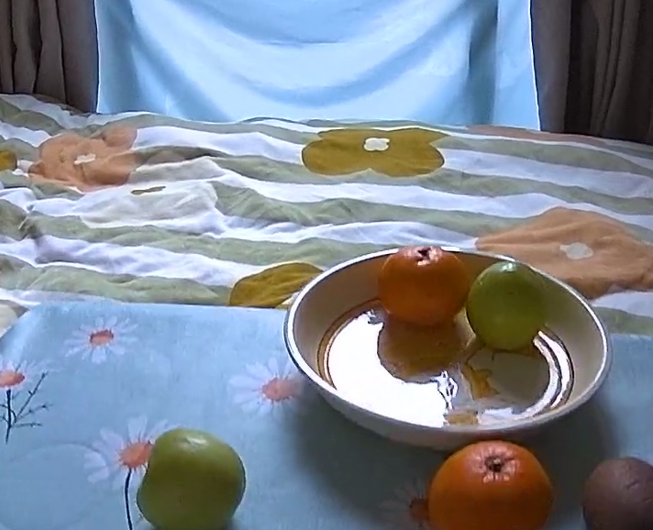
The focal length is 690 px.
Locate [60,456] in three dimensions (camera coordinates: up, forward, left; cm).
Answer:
(-10.7, 36.3, 15.4)

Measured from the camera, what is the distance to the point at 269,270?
934mm

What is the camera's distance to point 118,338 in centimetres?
46.7

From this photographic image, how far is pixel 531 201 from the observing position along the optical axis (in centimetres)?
110.4

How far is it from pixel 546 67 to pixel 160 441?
147.6 cm

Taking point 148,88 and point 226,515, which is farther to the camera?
point 148,88

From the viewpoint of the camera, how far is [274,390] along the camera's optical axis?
0.414 metres

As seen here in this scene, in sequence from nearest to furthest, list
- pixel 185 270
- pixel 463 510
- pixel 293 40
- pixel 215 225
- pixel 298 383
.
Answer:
pixel 463 510
pixel 298 383
pixel 185 270
pixel 215 225
pixel 293 40

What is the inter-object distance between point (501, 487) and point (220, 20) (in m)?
1.601

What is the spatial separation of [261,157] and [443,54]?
0.666m

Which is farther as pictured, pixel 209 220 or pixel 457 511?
pixel 209 220

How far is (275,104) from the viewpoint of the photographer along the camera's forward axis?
1.736 metres

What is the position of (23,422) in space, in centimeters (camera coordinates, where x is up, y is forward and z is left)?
(-9.4, 39.0, 19.0)

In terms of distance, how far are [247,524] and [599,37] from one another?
4.817ft

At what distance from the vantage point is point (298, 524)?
0.319m

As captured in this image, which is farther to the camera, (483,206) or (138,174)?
(138,174)

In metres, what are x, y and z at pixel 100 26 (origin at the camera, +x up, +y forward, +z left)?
(0.663, 1.696, 0.586)

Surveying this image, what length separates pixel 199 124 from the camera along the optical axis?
139.1 centimetres

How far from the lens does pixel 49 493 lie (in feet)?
1.101

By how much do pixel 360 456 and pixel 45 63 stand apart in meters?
1.604

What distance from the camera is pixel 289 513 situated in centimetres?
32.5

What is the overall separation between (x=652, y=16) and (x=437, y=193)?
78.6 cm

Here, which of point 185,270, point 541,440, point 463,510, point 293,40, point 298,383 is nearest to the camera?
point 463,510
